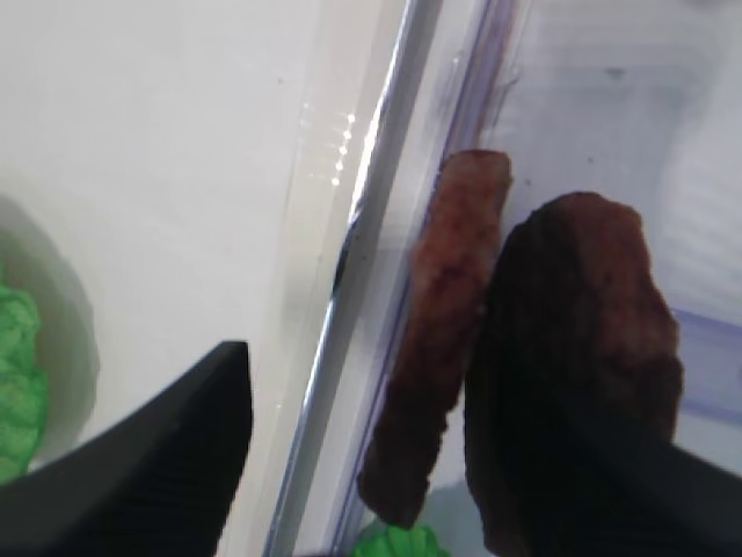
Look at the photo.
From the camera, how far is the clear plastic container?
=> roughly 178 mm
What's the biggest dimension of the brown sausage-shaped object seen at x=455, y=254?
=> roughly 87 mm
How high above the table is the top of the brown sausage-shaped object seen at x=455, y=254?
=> roughly 94 mm
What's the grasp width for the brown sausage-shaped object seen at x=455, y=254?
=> roughly 12 mm
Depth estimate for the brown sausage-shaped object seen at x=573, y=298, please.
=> roughly 113 mm
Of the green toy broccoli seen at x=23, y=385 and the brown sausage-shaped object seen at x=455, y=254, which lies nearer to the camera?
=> the brown sausage-shaped object
